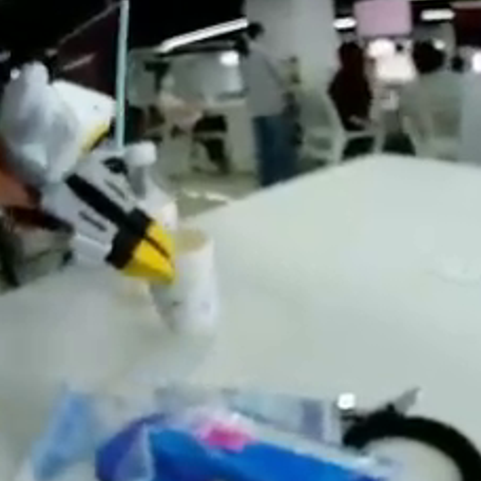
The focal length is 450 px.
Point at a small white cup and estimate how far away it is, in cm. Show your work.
Location: (186, 304)
Edge pixels: (184, 228), (184, 332)
Apparent size = 332 − 228 = 104 px
Actual size ≈ 10.0 cm
Distance = focal length × actual size / apparent size = 450 × 10.0 / 104 = 43.3 cm
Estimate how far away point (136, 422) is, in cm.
31.2
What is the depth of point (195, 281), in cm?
41.3
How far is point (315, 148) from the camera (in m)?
3.065
